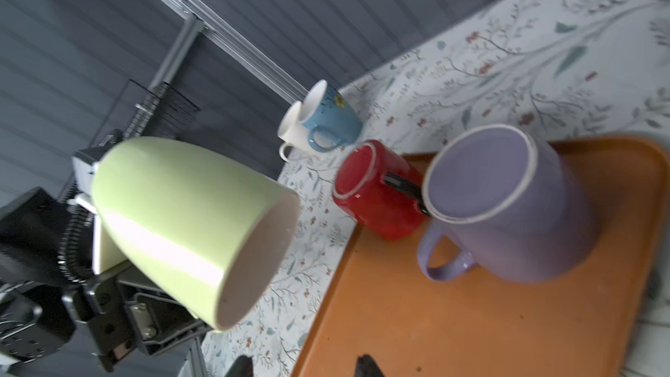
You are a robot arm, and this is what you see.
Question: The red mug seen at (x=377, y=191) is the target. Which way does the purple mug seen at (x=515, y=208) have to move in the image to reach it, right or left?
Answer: left

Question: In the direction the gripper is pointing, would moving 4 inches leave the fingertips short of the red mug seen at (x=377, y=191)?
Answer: yes

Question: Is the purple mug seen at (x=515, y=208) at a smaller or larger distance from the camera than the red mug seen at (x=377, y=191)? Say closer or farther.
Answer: closer

